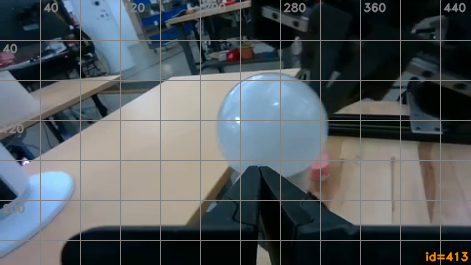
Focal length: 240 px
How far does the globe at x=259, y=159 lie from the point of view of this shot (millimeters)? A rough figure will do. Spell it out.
one hundred twenty-five millimetres
